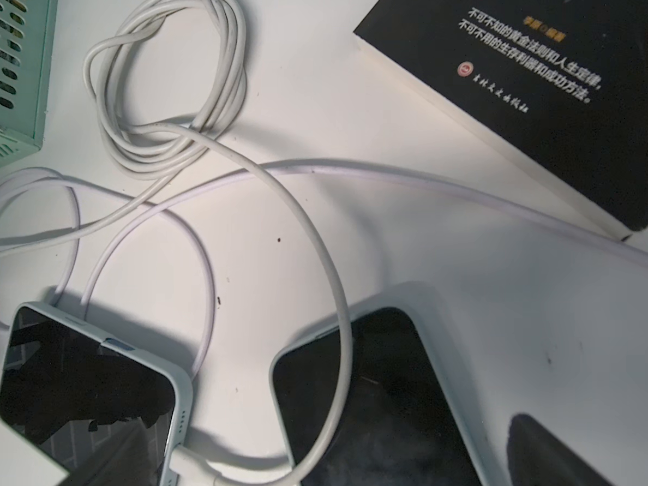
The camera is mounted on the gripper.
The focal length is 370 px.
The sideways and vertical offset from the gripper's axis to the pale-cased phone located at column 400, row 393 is 1.2 inches to the right and 1.4 inches down.
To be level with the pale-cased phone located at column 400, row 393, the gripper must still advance 1.6 inches.
